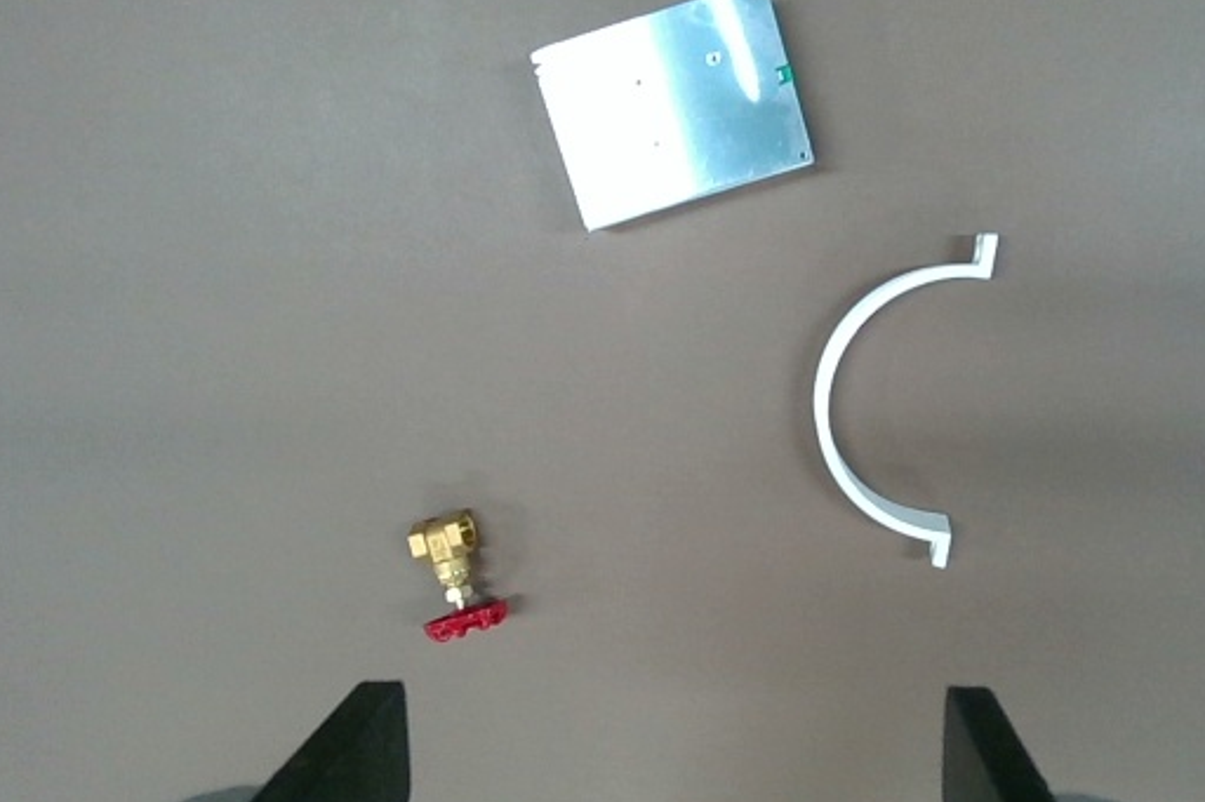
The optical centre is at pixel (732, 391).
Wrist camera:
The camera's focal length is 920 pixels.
**Question:** I need the 3D location of the curved white strip in the camera's coordinate frame (x right, y up, z backward). What is it in m?
**Answer:** (0.113, -0.079, -0.548)

